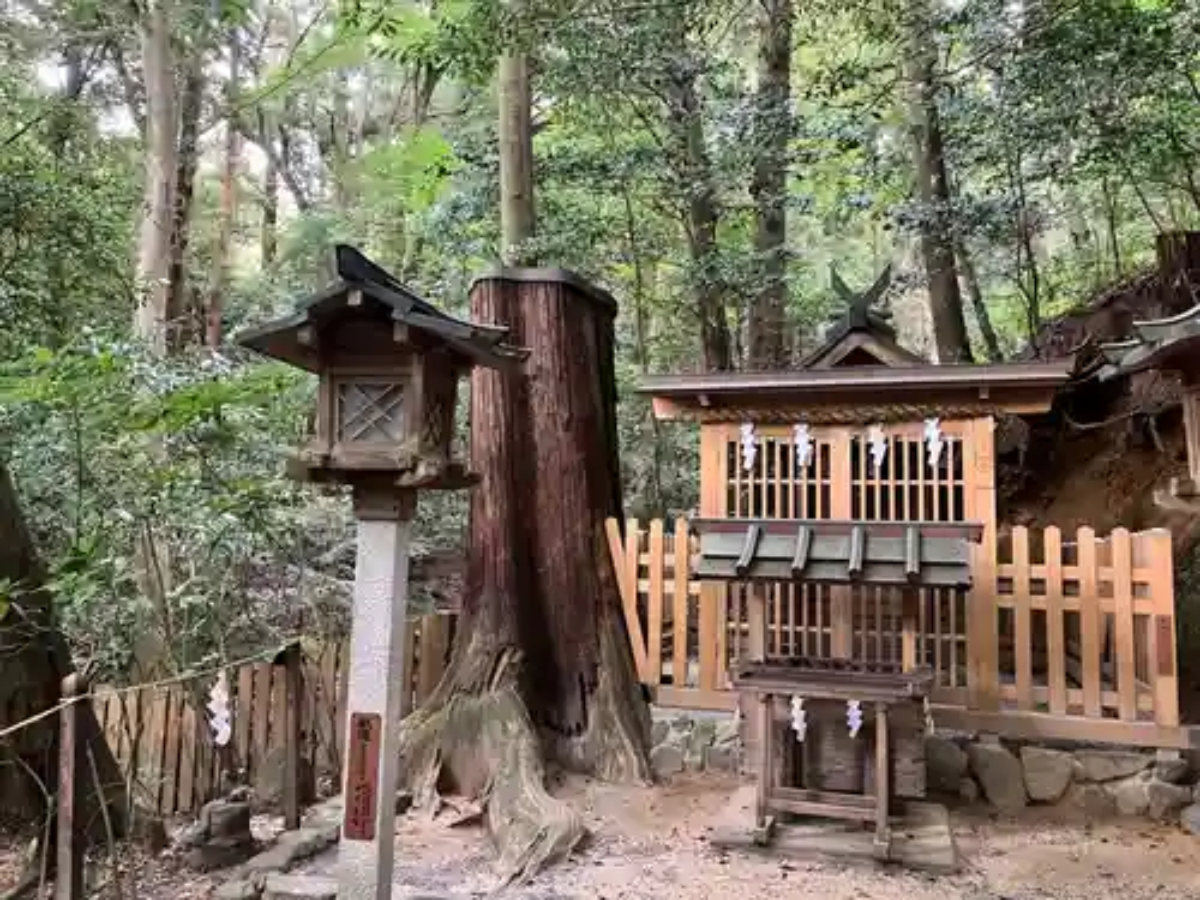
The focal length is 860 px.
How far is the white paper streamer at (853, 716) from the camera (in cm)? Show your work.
Edge pixels: (854, 699), (854, 738)
Actual size ≈ 24.1 cm
Apparent size = 738 − 699 = 39 px
Depth = focal length × actual size / apparent size = 860 × 24.1 / 39 = 531.4 cm
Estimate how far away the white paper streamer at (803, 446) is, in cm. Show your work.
Edge pixels: (801, 423), (805, 468)
Actual size ≈ 36.8 cm
Apparent size = √((805 − 801)² + (468 − 423)²) = 45 px
Depth = focal length × actual size / apparent size = 860 × 36.8 / 45 = 703.3 cm
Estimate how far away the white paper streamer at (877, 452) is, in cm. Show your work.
Edge pixels: (874, 425), (878, 475)
Actual size ≈ 40.5 cm
Apparent size = √((878 − 874)² + (475 − 425)²) = 50 px
Depth = focal length × actual size / apparent size = 860 × 40.5 / 50 = 696.6 cm
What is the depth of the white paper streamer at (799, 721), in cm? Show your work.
Edge pixels: (797, 695), (799, 742)
Actual size ≈ 30.2 cm
Apparent size = √((799 − 797)² + (742 − 695)²) = 47 px
Depth = focal length × actual size / apparent size = 860 × 30.2 / 47 = 552.6 cm
